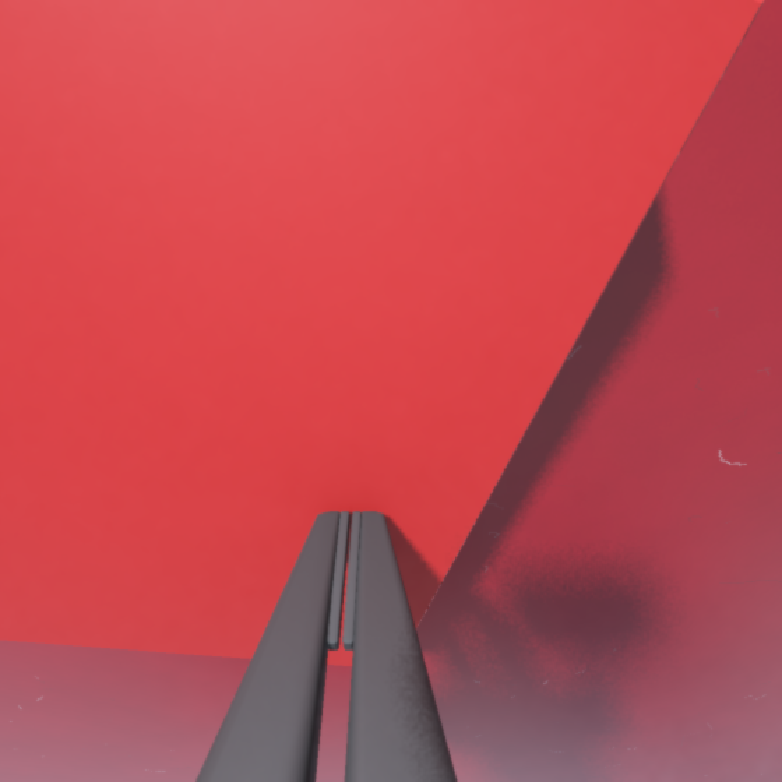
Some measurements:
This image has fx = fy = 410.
From the look of it, the box at x=300, y=278 is 6.8 cm from the camera.
The side offset from the fingertips to pixel x=679, y=500 works out to 11.6 cm right.
Distance from the claw tips to pixel x=765, y=333 is estimated at 12.2 cm.
Relative to the camera, pixel x=333, y=717 sits at a depth of 25.9 cm.
